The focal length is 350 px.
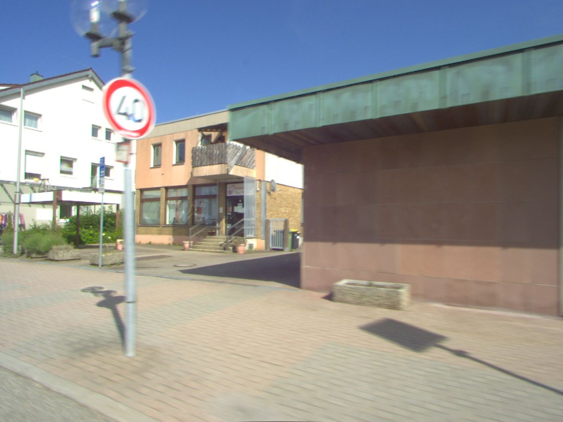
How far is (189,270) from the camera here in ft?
34.7

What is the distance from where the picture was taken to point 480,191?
222 inches

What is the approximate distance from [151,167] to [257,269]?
15.2 metres

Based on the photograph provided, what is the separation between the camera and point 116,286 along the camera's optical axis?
7765 mm

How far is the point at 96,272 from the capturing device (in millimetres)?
10089

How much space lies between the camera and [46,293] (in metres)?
7.15

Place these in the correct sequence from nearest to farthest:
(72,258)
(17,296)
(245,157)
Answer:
(17,296), (72,258), (245,157)

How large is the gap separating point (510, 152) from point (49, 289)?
9327mm

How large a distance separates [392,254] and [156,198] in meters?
19.6

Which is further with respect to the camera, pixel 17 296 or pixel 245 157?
pixel 245 157

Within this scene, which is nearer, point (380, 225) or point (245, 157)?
point (380, 225)

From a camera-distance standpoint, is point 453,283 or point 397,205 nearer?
point 453,283

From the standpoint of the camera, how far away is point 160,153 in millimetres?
25047

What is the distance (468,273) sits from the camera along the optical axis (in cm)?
565

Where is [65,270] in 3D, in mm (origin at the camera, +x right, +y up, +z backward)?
(-6551, -1740, -10358)

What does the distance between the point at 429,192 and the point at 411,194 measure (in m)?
0.28

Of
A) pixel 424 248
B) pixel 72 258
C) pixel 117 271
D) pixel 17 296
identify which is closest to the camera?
pixel 424 248

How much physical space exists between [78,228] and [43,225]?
3.47m

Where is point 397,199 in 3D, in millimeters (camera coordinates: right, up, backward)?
(2094, 194, -6290)

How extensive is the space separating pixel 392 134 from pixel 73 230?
22.7m

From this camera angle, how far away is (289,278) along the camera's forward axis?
865cm

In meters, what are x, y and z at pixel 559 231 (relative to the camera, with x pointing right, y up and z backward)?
(4.08, -0.30, -5.12)

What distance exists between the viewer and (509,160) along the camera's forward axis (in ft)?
17.9
